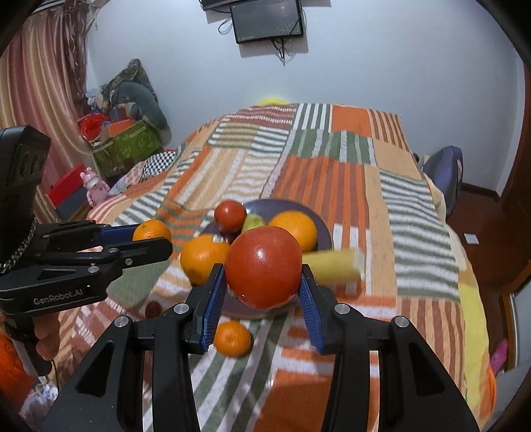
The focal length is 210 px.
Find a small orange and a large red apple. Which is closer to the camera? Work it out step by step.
Small orange: pixel (231, 338), depth ~ 16.5 cm
Large red apple: pixel (264, 268), depth ~ 10.0 cm
Comparison: 10.0 < 16.5
Closer: large red apple
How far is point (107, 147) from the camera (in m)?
1.141
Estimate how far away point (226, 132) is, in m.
0.507
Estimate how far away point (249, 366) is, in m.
0.164
